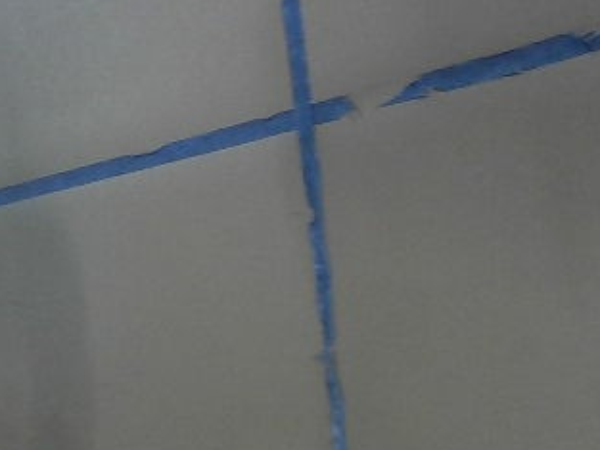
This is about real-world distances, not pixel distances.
distance between point 238,385 and point 476,46: 19 centimeters
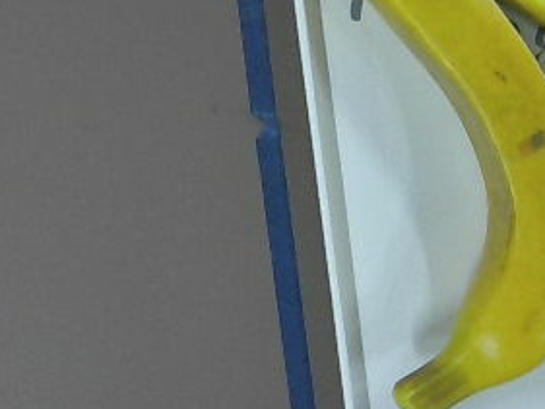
distance between point 326,272 and point 82,142: 11 centimeters
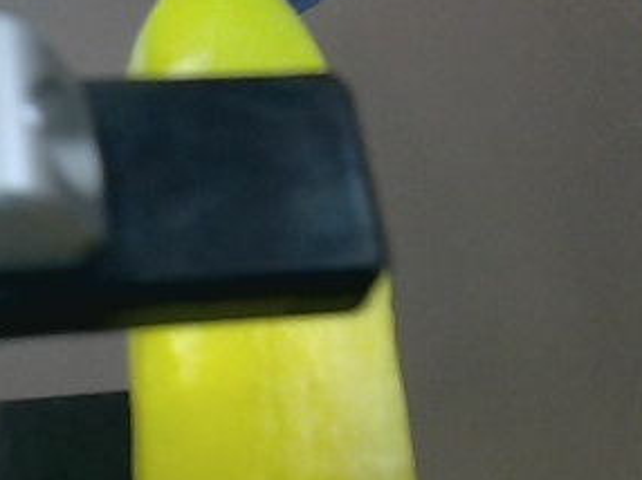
distance between point 50,214 and point 135,90: 2 centimeters
